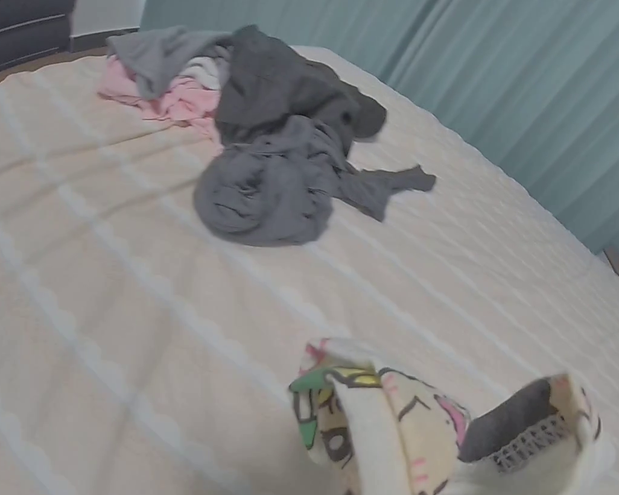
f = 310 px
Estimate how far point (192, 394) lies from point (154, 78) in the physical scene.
41.4 centimeters
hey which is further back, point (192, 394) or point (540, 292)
Point (540, 292)
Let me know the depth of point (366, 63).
134.8 centimeters
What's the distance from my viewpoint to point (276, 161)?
33.3 centimeters
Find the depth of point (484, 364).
31.7 centimeters
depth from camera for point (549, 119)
106.3 centimeters
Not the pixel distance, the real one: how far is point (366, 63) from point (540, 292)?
127.7 centimeters
